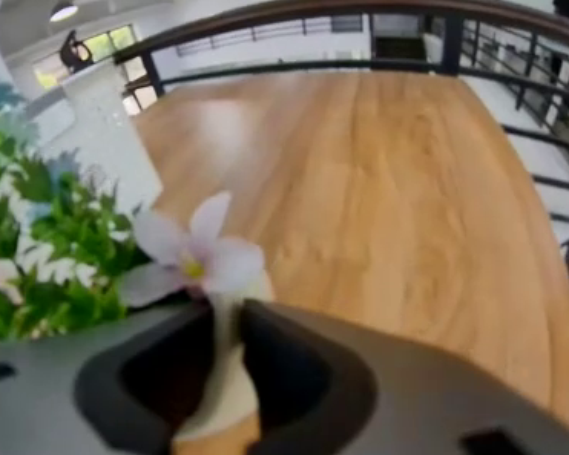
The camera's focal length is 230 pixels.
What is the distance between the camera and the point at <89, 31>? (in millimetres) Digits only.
3046

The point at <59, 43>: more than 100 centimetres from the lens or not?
yes

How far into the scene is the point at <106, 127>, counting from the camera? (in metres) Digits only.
0.21

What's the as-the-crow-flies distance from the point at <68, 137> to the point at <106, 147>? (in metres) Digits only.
0.06

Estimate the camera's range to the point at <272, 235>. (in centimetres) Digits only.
27

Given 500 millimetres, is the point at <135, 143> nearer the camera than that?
yes

